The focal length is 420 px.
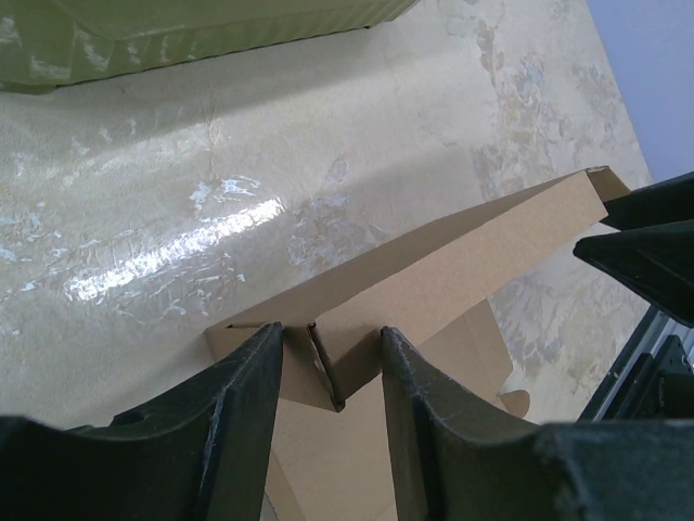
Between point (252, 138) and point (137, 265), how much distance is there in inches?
4.26

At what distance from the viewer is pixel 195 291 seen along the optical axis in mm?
241

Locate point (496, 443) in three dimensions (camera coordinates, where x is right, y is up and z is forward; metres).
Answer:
(0.014, -0.018, 0.042)

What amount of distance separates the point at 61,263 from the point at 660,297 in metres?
0.341

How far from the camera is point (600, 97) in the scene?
574 mm

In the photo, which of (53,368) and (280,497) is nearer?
(53,368)

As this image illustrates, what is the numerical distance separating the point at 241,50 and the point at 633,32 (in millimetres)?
627

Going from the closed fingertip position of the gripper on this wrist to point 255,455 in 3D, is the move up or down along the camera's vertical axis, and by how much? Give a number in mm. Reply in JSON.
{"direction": "down", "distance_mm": 22}

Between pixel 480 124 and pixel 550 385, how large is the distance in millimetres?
267

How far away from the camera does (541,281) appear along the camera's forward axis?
1.423 ft

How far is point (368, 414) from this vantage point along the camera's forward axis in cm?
29.2

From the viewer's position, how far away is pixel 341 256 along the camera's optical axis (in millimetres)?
300

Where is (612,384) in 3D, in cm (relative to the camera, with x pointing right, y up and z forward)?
(30.0, -14.0, 48.6)

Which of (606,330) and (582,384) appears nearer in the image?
(582,384)

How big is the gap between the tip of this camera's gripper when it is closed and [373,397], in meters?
0.165

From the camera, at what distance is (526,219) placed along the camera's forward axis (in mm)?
203

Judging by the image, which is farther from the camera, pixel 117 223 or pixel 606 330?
pixel 606 330

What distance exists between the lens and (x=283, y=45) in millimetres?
299

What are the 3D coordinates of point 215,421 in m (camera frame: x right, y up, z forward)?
(-0.024, -0.028, 0.074)

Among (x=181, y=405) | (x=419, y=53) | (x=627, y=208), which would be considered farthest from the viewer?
(x=419, y=53)

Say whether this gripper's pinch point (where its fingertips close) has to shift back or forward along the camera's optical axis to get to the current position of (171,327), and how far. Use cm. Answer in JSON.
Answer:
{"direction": "forward", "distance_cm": 8.3}

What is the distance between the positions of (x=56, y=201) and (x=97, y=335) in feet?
0.231

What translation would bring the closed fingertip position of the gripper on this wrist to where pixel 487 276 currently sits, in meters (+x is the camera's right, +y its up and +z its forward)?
(0.066, 0.019, 0.034)

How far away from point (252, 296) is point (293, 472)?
4.32 inches

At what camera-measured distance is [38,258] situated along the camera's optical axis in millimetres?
202

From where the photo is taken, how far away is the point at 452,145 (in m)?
0.386

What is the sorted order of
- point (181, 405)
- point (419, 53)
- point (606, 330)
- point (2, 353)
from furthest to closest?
point (606, 330), point (419, 53), point (2, 353), point (181, 405)
